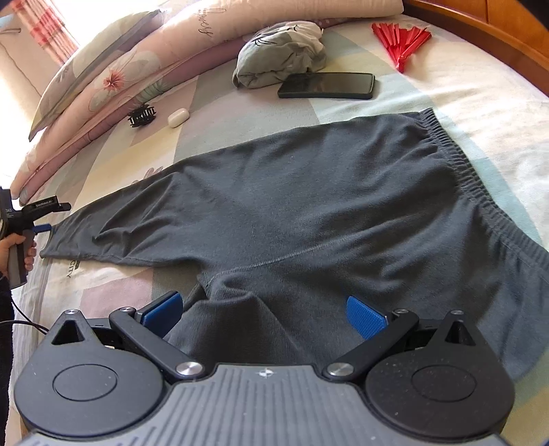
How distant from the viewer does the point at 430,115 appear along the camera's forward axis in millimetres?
234

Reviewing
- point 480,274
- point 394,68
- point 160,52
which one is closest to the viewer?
point 480,274

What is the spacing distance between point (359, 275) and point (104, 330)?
6.88 inches

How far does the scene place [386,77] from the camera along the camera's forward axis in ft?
1.085

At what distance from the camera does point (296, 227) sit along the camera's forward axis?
232 millimetres

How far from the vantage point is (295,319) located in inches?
7.64

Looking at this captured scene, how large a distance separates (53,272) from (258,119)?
0.510 metres

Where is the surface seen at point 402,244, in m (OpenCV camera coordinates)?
(0.110, 0.006, 0.185)

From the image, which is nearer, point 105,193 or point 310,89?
point 310,89

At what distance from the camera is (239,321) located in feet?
0.573

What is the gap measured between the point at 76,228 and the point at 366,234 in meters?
0.538

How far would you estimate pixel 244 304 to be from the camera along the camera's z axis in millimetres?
178

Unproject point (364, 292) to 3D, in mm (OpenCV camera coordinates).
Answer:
(76, 43, 184)

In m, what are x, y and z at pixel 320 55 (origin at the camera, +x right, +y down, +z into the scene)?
(0.103, -0.341, 0.388)

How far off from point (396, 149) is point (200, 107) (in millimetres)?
414

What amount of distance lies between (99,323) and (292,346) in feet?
0.475

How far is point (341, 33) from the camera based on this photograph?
19.37 inches

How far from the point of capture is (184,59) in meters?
0.583

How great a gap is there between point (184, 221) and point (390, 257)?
233 millimetres

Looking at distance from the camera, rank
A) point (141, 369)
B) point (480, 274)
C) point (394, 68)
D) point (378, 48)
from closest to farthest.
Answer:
point (141, 369) → point (480, 274) → point (394, 68) → point (378, 48)

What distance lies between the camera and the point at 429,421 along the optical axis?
3.3 centimetres

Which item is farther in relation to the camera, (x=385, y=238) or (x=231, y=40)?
(x=231, y=40)

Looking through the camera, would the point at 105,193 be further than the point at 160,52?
No
